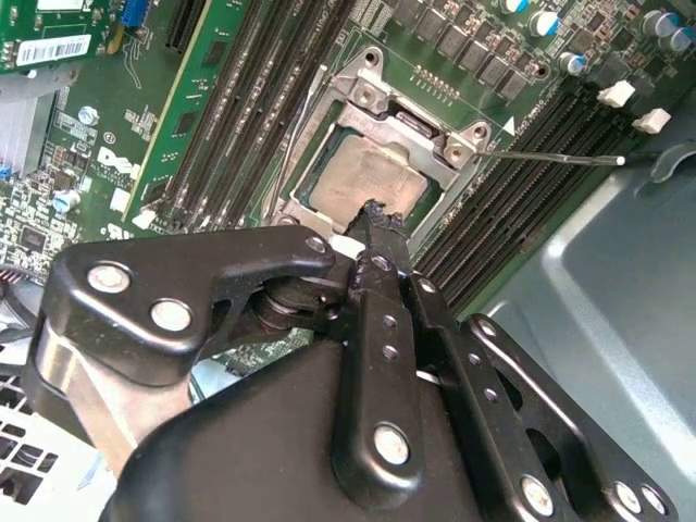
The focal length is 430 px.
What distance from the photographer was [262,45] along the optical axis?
0.168 meters

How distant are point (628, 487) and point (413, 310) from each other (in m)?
0.057

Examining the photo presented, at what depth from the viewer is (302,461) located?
0.061 meters

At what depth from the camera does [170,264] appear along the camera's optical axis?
3.08 inches

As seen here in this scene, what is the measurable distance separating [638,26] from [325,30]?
12.1cm

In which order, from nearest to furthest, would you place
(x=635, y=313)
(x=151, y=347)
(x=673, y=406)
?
(x=151, y=347), (x=673, y=406), (x=635, y=313)

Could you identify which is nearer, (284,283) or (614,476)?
(614,476)

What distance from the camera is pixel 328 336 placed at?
4.21 inches

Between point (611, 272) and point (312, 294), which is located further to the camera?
point (611, 272)

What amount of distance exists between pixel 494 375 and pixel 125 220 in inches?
5.96

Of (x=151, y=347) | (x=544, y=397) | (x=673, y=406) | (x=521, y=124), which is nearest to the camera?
(x=151, y=347)

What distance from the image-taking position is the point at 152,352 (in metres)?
0.063

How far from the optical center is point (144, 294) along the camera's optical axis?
0.227 ft

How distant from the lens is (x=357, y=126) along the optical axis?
17.9cm

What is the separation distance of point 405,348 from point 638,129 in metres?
0.154

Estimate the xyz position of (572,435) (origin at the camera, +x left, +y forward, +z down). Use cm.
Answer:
(-4.8, 9.1, 3.8)

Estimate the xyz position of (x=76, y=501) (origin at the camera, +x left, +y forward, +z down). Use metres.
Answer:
(0.123, 0.196, 0.111)

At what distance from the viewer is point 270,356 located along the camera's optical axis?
0.257 m

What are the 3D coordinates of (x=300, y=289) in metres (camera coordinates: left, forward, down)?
(0.011, 0.107, 0.008)

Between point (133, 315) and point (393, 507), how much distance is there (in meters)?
0.047

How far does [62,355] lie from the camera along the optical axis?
66 mm

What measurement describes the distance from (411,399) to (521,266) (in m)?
0.168

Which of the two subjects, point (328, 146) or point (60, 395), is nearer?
point (60, 395)
